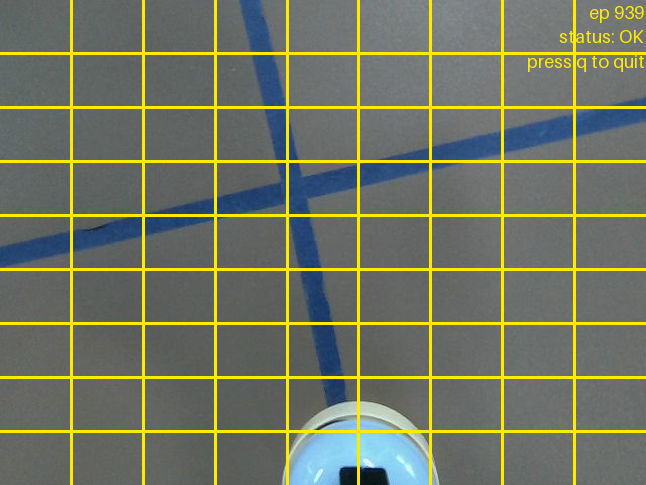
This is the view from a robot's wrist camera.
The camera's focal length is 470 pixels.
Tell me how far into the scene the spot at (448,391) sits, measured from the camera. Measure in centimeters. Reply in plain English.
The depth is 20.7 cm.
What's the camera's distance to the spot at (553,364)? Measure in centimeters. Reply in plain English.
Around 20.3 cm.
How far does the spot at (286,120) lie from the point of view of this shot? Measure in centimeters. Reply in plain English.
It's about 21.3 cm away.
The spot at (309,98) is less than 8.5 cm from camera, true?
No
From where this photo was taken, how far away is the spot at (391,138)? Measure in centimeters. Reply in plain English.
Roughly 20.8 cm.
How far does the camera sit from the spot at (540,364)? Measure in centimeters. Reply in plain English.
The depth is 20.3 cm.
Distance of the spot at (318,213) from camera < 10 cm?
No
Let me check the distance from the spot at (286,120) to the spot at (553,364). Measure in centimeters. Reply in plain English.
Just about 16.0 cm.
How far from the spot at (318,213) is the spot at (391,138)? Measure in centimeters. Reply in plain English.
I get 4.7 cm.
